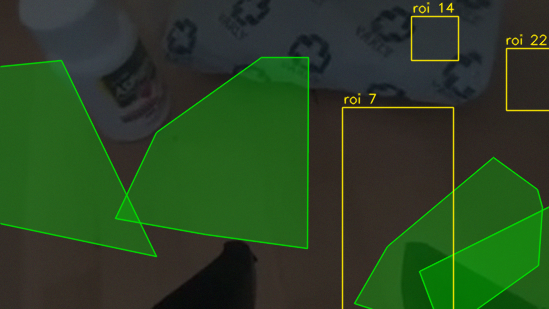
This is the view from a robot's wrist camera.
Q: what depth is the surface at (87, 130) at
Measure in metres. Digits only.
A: 0.331
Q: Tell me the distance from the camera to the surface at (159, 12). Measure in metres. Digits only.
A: 0.381
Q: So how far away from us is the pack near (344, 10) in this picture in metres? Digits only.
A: 0.281
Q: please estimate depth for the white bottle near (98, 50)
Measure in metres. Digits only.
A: 0.264
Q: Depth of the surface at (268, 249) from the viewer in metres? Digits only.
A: 0.262
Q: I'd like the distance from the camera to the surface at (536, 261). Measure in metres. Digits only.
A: 0.232
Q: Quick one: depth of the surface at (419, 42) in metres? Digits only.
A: 0.264
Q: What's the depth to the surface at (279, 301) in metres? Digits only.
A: 0.245
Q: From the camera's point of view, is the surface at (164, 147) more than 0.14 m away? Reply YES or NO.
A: YES
